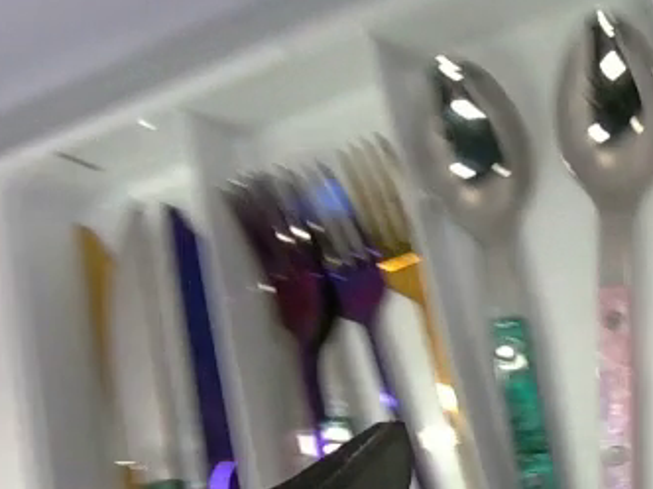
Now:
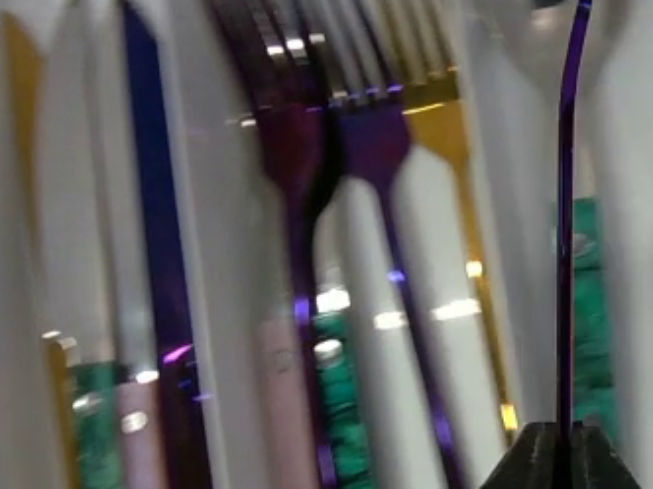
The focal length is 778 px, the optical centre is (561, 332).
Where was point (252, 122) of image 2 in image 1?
[270, 288]
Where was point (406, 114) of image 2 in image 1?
[381, 269]
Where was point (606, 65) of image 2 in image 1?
[522, 220]
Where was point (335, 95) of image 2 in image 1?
[328, 261]
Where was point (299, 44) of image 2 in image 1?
[300, 227]
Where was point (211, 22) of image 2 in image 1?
[235, 219]
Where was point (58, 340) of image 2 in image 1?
[130, 467]
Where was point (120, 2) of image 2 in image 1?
[170, 211]
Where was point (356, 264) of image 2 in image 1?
[353, 383]
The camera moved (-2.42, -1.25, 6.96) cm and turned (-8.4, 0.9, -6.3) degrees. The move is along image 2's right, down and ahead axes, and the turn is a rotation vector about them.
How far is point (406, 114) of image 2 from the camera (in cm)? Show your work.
Match in image 1: (381, 269)
Lens distortion: small
With the camera's turn undone = (381, 269) rotated by (8.4, -0.9, 6.3) degrees = (378, 131)
Disparity in x = 378 - 406 = -28 px
Pixels from centre = 378 - 561 = -183 px
Depth = (focal length * move right - pixels from centre * move ahead) / disparity = (778 * (-2.42) - (-183) * 6.96) / (-28) = (-1882.76 - (-1273.68)) / (-28) = -609.08 / (-28) = 21.8 cm
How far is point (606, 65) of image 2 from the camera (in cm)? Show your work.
Match in image 1: (522, 220)
Lens distortion: small
With the camera's turn undone = (522, 220) rotated by (8.4, -0.9, 6.3) degrees = (528, 96)
Disparity in x = 528 - 606 = -78 px
Pixels from centre = 528 - 561 = -33 px
Depth = (focal length * move right - pixels from centre * move ahead) / disparity = (778 * (-2.42) - (-33) * 6.96) / (-78) = (-1882.76 - (-229.68)) / (-78) = -1653.08 / (-78) = 21.2 cm
